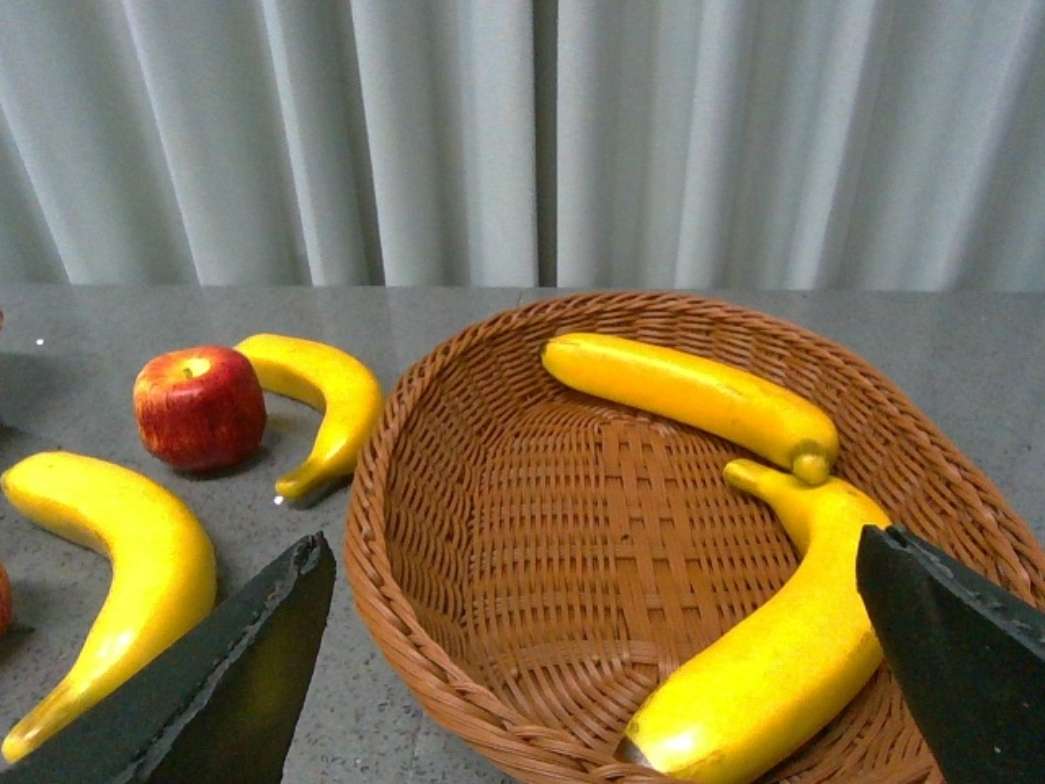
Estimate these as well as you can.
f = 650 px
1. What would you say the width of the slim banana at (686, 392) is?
The slim banana at (686, 392): about 1.6 in.
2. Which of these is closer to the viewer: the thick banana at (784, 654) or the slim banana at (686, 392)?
The thick banana, by the look of it.
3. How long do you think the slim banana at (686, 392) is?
Looks like 6.8 in.
